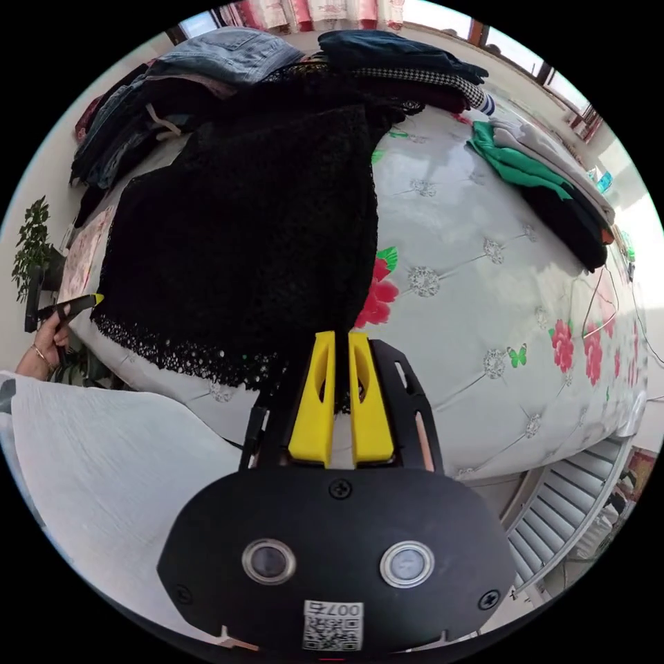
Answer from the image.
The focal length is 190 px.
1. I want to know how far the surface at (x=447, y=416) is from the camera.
6.3 in
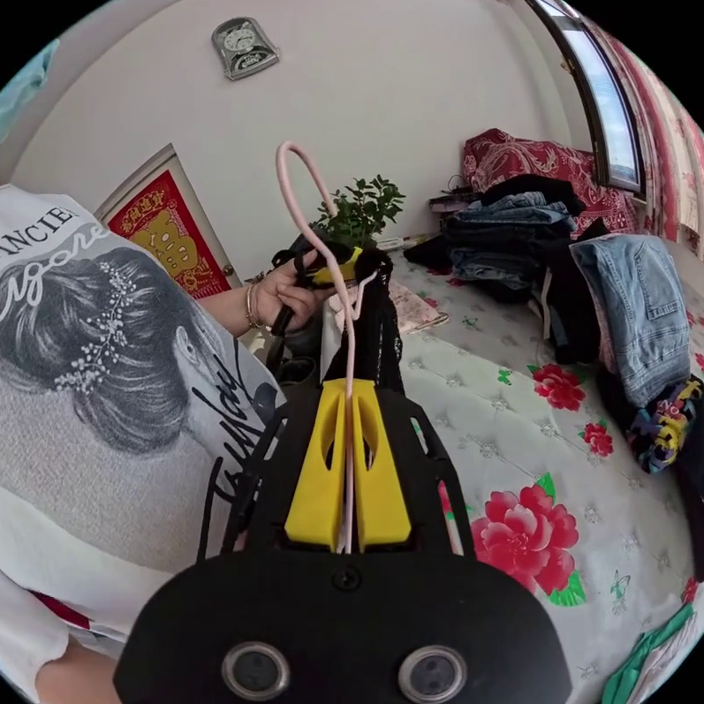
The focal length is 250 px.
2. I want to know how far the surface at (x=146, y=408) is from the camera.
5.0 in
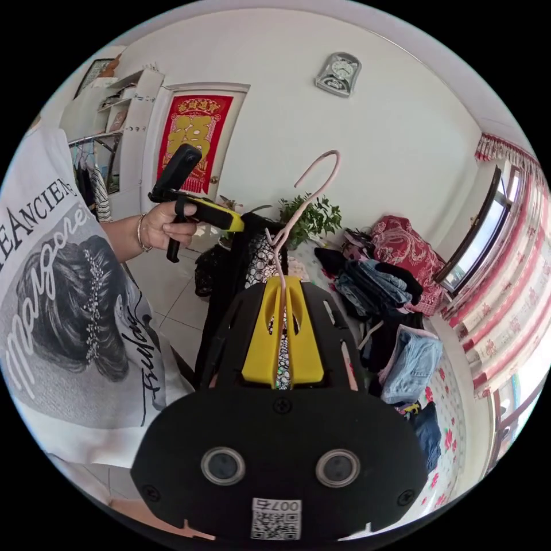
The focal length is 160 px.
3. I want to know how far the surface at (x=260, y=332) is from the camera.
3.0 in
